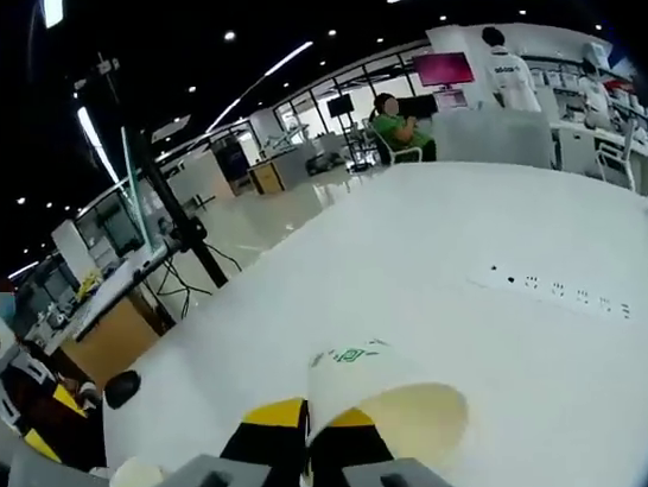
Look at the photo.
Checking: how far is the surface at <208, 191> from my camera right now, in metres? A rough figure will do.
Approximately 5.40 metres.
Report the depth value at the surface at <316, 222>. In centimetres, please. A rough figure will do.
66 centimetres.
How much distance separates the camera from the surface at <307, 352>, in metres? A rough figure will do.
0.29 metres from the camera.
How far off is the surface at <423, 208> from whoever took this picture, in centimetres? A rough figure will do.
The depth is 53 centimetres.
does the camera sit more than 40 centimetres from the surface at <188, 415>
no
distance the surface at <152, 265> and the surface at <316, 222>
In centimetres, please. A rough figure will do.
That's roughly 42 centimetres.
